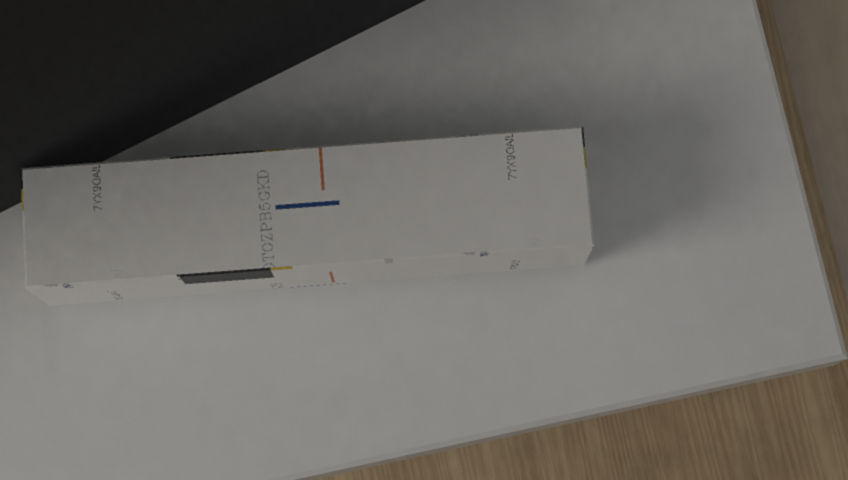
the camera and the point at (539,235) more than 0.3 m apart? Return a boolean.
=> true
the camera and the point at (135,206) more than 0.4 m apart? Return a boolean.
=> true
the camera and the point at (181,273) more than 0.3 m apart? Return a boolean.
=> true
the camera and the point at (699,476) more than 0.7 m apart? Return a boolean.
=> true
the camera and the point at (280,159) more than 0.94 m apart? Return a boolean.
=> false
